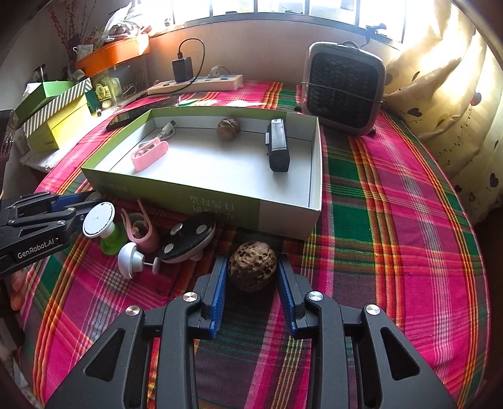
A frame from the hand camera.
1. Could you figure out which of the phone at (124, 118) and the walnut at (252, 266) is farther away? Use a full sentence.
Of the phone at (124, 118) and the walnut at (252, 266), the camera is farther from the phone.
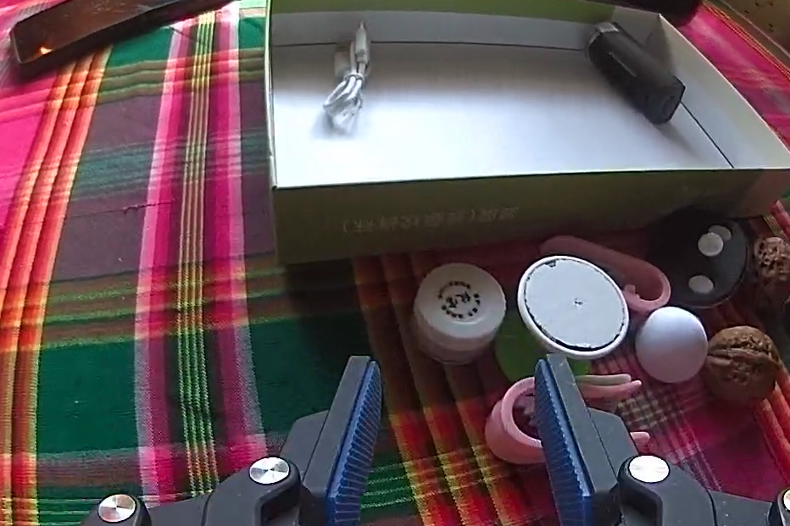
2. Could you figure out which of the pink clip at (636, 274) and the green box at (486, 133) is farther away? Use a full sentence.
Of the pink clip at (636, 274) and the green box at (486, 133), the camera is farther from the green box.
